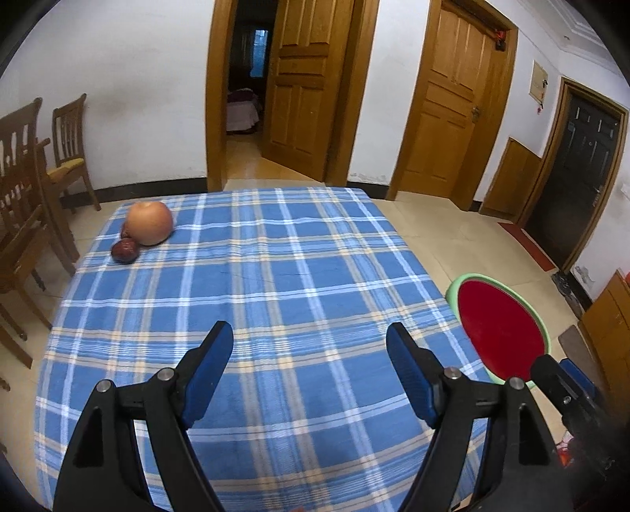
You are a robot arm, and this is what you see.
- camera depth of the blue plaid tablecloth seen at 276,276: 30 centimeters
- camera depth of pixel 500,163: 168 centimeters
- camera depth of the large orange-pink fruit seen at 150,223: 28 centimeters
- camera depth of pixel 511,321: 36 centimeters
